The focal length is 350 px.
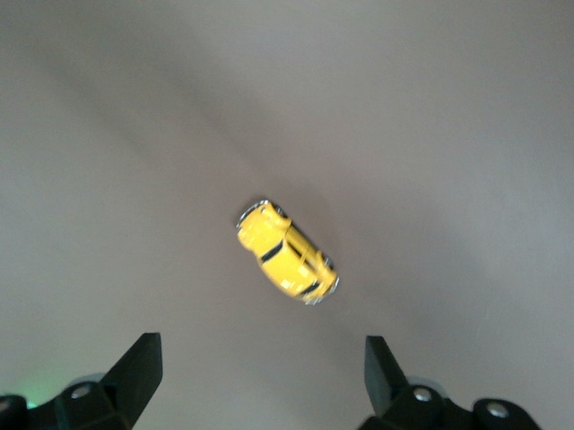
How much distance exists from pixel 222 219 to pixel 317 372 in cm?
20.4

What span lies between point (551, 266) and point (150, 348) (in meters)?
0.333

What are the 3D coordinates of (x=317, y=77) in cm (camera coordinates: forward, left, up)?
(28.1, -2.3, 11.3)

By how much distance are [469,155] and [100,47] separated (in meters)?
0.328

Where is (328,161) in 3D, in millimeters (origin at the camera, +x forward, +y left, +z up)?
(304, -34, 48)

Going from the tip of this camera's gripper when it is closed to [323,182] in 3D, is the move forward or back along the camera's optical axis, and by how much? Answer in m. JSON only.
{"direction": "forward", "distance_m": 0.148}

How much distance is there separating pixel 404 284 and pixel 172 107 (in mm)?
271

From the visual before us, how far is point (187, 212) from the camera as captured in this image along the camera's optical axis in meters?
0.345

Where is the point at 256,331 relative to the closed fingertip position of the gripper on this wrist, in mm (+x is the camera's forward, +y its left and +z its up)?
(220, 26, -68)

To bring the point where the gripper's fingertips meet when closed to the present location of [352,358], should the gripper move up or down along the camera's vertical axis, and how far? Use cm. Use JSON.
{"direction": "down", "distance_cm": 9.5}

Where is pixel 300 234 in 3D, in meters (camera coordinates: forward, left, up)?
(0.329, -0.011, -0.017)

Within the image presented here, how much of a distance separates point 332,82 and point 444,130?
0.323ft

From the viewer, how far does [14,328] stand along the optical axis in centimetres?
44.8

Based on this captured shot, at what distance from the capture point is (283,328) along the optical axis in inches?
14.80

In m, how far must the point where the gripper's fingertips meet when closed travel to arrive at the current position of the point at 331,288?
0.186

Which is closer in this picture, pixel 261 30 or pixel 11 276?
pixel 261 30

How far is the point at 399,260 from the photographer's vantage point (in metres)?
0.326

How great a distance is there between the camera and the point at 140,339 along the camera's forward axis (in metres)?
0.141

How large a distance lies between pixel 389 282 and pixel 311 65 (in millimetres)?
210

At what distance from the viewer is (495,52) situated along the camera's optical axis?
25.4cm

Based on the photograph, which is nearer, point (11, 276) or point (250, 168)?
point (250, 168)

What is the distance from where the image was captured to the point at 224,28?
0.278 metres

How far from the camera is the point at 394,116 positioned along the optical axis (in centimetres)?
28.2

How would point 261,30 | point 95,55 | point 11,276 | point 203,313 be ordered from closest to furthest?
point 261,30 < point 95,55 < point 203,313 < point 11,276

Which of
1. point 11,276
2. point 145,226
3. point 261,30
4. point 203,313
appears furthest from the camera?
point 11,276

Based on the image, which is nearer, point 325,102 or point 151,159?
point 325,102

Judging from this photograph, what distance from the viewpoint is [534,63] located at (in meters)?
0.253
